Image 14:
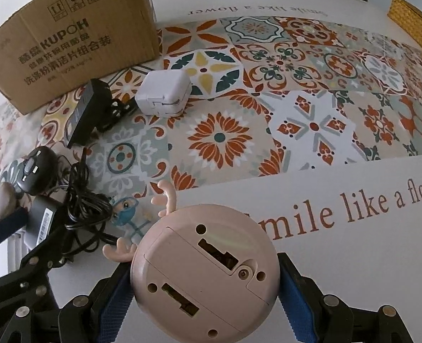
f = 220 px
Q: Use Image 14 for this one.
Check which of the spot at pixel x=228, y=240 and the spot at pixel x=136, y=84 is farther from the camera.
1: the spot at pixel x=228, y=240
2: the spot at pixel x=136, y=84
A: 2
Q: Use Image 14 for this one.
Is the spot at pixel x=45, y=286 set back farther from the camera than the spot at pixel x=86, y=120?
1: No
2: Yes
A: 1
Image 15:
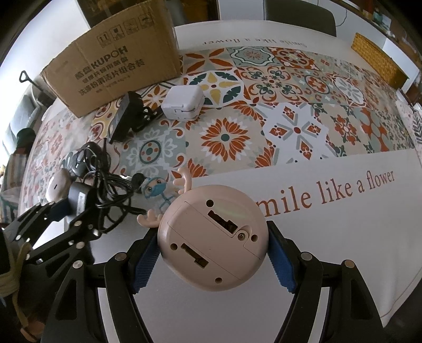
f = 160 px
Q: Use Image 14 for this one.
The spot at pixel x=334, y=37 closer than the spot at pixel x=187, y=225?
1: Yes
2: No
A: 2
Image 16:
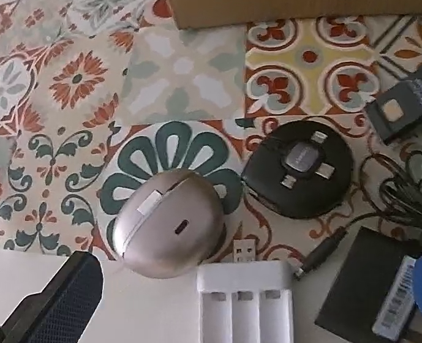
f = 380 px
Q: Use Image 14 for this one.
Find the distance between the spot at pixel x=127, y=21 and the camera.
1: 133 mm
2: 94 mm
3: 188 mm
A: 3
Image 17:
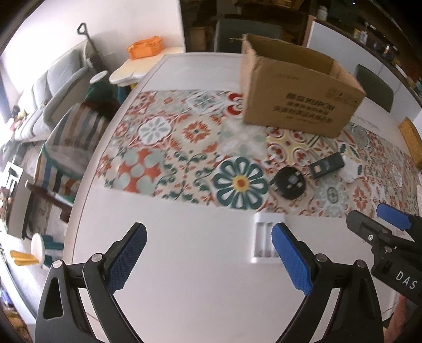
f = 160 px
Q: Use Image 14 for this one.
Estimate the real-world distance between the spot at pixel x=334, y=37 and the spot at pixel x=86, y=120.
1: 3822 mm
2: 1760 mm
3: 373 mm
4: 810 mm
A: 3
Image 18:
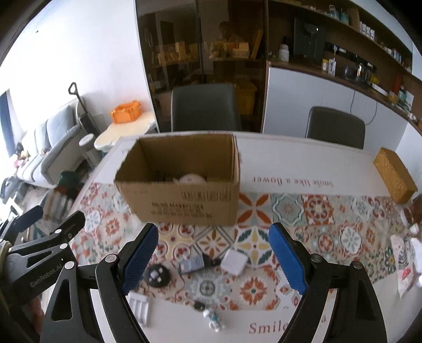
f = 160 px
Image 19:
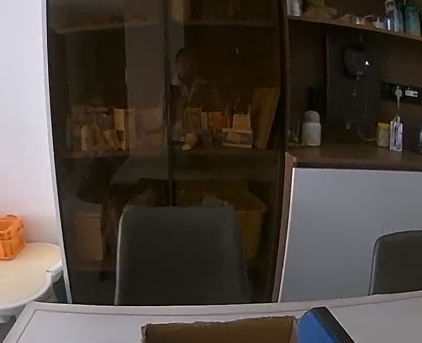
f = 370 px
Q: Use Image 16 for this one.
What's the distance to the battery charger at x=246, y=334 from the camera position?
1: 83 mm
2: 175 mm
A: 2
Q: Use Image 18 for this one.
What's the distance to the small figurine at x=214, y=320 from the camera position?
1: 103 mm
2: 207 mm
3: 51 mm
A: 2
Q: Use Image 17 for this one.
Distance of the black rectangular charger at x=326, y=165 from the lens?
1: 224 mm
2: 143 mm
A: 1
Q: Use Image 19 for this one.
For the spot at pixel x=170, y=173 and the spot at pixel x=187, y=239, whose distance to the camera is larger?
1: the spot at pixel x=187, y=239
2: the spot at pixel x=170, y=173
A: 2
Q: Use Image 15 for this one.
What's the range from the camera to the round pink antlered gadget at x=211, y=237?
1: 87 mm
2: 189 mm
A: 1
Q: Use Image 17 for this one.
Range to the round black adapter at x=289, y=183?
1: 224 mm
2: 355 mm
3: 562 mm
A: 1
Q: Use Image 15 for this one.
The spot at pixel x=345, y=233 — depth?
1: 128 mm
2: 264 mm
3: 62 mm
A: 1
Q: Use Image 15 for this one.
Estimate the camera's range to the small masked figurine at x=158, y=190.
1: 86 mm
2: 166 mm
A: 2
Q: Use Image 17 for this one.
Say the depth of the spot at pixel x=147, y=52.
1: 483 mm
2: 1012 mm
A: 2
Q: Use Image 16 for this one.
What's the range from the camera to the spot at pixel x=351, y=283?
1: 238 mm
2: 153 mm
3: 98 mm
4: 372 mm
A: 2
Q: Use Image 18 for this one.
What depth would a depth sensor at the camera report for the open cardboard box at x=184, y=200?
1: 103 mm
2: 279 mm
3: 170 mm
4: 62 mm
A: 2
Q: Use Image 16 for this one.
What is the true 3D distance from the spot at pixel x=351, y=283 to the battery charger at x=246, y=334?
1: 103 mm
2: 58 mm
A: 2
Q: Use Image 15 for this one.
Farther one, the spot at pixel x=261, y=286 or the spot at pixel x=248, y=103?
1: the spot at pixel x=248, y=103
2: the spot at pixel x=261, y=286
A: 1
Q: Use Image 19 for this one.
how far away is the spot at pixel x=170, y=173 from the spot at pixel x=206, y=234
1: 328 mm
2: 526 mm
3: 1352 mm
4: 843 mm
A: 1
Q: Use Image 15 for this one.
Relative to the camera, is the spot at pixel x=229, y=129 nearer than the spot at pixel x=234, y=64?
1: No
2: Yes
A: 2
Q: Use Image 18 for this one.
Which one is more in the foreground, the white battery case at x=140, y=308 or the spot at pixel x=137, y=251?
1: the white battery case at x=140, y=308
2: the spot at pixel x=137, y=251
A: 2
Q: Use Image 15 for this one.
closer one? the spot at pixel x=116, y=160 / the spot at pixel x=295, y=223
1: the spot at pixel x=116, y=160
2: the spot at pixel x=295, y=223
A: 2
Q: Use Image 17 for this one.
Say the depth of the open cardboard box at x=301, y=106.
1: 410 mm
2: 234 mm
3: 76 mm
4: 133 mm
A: 2
